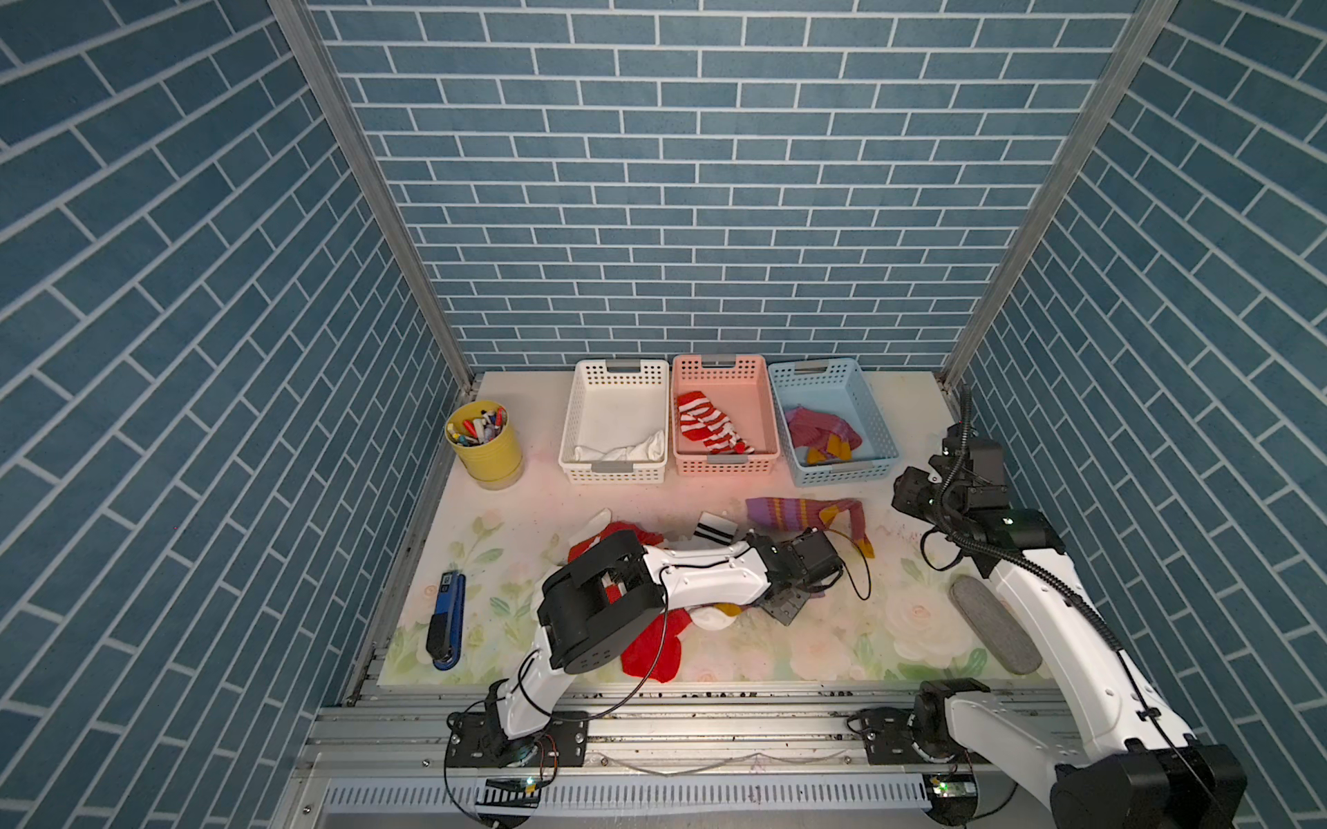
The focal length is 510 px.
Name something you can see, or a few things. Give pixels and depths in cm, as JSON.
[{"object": "red white striped sock", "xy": [708, 423], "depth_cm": 107.2}, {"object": "blue plastic basket", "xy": [835, 432], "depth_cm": 103.7}, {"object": "yellow pen cup", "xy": [479, 432], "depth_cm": 96.5}, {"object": "white plastic basket", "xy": [613, 428], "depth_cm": 113.9}, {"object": "pink plastic basket", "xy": [723, 424], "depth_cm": 107.4}, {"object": "aluminium front rail", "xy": [656, 758], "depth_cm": 74.1}]
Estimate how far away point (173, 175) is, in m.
0.55
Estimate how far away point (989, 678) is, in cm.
81.3
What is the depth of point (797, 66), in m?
0.77
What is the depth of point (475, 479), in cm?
100.0
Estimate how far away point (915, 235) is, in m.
0.99
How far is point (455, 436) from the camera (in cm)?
93.8
